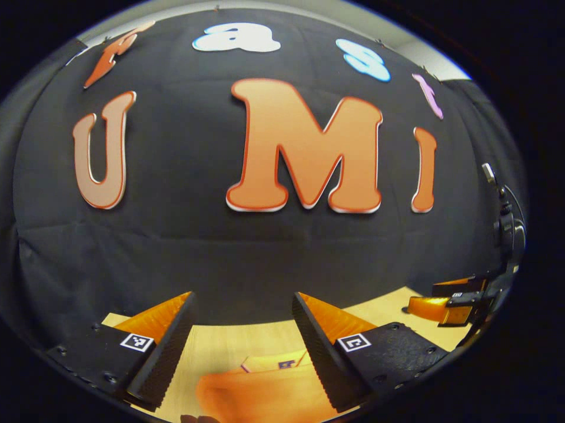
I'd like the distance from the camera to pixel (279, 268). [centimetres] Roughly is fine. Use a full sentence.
The camera is separated from pixel (279, 268) by 43 cm.
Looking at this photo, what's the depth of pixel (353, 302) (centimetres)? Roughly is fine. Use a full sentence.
From the viewpoint of this photo, pixel (353, 302) is 54 cm away.
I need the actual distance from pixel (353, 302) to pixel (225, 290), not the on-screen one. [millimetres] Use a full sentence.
Taking depth into account, pixel (353, 302) and pixel (225, 290) are 425 mm apart.
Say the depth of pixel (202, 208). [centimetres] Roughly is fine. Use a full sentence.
The distance between the lens and pixel (202, 208) is 36 cm.
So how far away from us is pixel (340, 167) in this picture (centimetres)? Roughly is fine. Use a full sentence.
The distance from the camera to pixel (340, 167) is 39 cm.
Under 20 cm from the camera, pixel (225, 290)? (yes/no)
No
